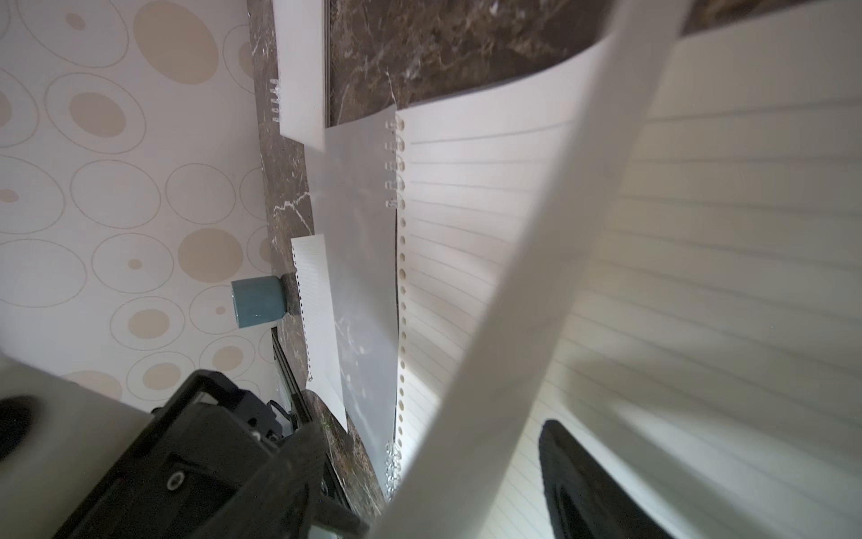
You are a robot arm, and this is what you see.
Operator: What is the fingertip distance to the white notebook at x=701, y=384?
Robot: 8 cm
